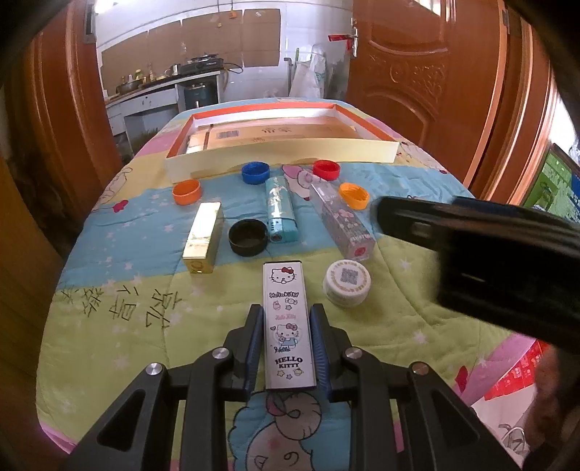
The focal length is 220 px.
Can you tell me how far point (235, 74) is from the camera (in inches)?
58.71

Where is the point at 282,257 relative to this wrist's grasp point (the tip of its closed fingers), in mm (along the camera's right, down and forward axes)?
(-4, -32, 30)

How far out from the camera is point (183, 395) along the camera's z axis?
0.208 ft

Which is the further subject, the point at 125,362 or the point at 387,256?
the point at 387,256

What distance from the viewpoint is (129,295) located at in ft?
0.432

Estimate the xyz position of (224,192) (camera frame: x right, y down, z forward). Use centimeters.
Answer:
(-6.4, -6.1, 21.2)

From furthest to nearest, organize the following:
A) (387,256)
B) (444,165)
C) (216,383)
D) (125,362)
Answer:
(444,165), (387,256), (125,362), (216,383)

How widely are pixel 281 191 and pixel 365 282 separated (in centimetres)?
11.1

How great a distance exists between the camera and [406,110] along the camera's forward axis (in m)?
0.602

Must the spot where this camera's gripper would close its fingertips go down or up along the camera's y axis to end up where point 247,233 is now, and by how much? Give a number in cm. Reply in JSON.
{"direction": "up", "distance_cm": 4.9}

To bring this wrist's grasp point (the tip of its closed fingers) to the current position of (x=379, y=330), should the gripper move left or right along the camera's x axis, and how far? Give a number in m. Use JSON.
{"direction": "right", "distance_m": 0.056}

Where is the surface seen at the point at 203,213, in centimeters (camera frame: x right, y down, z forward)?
(-6.8, -3.1, 16.7)

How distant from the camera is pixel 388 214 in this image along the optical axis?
0.093 metres

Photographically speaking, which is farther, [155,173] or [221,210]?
[155,173]

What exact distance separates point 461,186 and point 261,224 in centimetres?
31.8

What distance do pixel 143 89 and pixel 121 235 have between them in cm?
175.6

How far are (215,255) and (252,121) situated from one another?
0.327m

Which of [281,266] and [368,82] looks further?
[368,82]

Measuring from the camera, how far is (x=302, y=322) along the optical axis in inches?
4.53

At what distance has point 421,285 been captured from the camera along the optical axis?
144mm

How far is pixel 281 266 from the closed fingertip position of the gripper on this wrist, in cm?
2.7

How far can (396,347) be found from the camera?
0.378 feet

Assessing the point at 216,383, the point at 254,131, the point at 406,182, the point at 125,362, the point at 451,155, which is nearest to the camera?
the point at 216,383

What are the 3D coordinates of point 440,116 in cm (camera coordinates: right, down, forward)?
(46.9, -42.1, 46.7)

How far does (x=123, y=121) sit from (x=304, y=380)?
2.065 metres

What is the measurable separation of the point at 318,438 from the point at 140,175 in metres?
0.338

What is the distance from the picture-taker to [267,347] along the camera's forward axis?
0.107 metres
